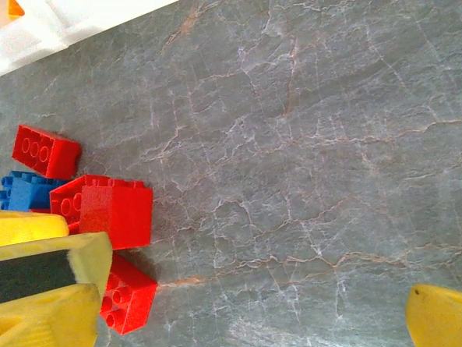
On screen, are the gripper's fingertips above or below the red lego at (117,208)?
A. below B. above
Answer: A. below
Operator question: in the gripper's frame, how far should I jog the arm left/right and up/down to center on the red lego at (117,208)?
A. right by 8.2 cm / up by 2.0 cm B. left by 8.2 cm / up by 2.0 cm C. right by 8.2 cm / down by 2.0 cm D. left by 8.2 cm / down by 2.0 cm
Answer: D. left by 8.2 cm / down by 2.0 cm
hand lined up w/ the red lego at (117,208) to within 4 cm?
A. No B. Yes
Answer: A. No
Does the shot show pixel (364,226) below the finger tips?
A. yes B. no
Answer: B. no
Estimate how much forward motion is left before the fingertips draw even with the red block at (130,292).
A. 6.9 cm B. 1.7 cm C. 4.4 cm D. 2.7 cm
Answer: A. 6.9 cm
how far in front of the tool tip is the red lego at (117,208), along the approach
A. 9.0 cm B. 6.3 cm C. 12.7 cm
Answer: A. 9.0 cm
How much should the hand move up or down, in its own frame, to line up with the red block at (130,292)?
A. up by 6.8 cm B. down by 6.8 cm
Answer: B. down by 6.8 cm
